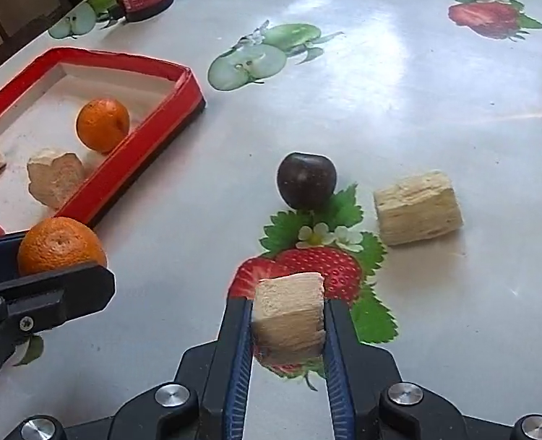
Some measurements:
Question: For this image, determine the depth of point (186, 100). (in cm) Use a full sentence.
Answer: Measured from the camera, point (186, 100) is 26.4 cm away.

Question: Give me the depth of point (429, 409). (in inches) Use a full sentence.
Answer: From where the picture was taken, point (429, 409) is about 2.8 in away.

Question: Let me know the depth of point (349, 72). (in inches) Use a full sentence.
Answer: The range from the camera to point (349, 72) is 10.8 in.

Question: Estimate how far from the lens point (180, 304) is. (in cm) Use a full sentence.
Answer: Point (180, 304) sits 20.0 cm from the camera.

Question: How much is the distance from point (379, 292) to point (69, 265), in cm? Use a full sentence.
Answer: The estimated distance from point (69, 265) to point (379, 292) is 12.1 cm.

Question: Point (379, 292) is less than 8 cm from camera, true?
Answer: No

